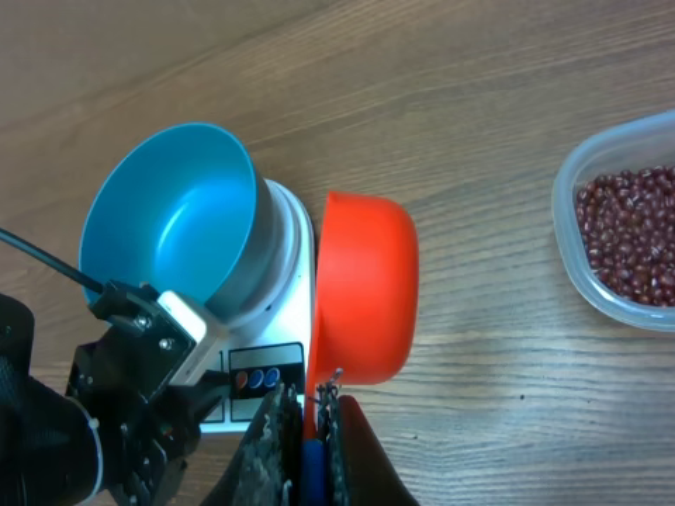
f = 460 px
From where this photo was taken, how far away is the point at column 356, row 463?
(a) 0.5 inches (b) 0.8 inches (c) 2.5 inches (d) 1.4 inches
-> c
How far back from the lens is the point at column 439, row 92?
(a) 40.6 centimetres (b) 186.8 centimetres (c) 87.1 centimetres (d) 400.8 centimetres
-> a
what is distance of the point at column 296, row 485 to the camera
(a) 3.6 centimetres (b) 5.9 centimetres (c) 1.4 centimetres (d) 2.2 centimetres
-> b
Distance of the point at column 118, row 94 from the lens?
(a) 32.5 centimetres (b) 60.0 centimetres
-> b
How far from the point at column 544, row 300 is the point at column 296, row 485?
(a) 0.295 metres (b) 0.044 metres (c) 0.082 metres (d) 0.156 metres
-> a
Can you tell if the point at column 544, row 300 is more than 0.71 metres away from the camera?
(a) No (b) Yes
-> a
